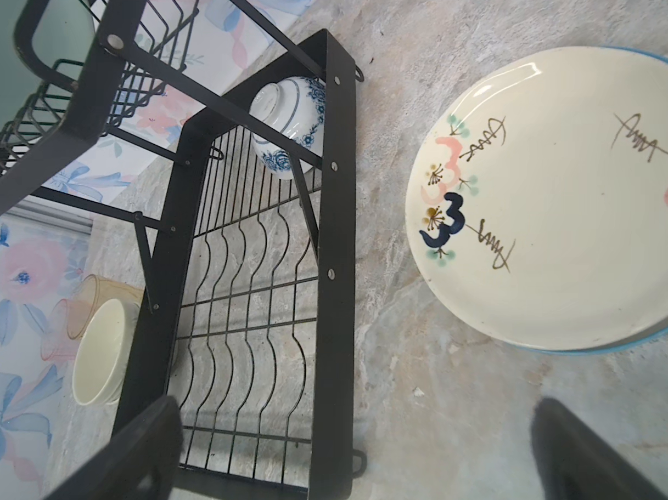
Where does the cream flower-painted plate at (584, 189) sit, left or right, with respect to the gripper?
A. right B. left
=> A
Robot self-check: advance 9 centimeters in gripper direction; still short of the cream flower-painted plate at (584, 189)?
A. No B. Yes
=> B
